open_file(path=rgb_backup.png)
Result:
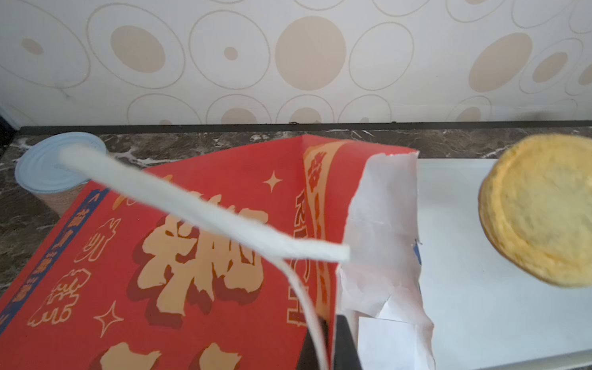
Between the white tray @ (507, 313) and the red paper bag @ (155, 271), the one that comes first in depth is the red paper bag.
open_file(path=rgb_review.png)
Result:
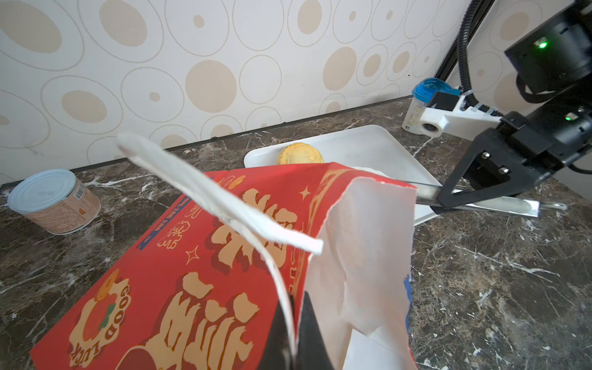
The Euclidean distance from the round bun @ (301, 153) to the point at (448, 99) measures 23 cm.
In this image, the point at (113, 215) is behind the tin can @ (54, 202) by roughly 6 cm.
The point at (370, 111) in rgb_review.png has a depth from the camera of 62 cm.
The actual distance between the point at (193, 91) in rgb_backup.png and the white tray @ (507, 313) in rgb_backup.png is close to 50 cm.
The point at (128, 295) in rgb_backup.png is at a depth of 17 cm.
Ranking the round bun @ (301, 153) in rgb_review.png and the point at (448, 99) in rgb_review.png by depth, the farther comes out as the round bun @ (301, 153) in rgb_review.png.
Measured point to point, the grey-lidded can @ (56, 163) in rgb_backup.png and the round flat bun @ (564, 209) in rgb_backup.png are 44 cm apart.
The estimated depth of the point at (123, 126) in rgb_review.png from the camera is 42 cm.
